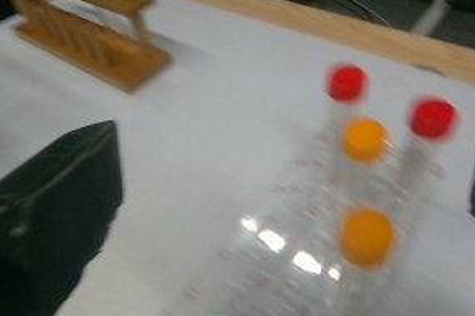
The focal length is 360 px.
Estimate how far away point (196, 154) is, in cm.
32.7
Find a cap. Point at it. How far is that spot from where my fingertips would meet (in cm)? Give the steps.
Where the fingertips would meet: at (287, 142), depth ≈ 11.2 cm
Cap: at (367, 233), depth ≈ 13.5 cm
Ahead = object depth - fingertip depth = 13.5 - 11.2 = 2.3 cm
Right of the fingertips ≈ 3.2 cm
Down from the fingertips ≈ 3.6 cm
Straight-line distance = √(ahead² + right² + down²) = √(2.3² + 3.2² + 3.6²) = 5.3 cm
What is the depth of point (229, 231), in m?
0.272
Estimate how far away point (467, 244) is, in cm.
25.3
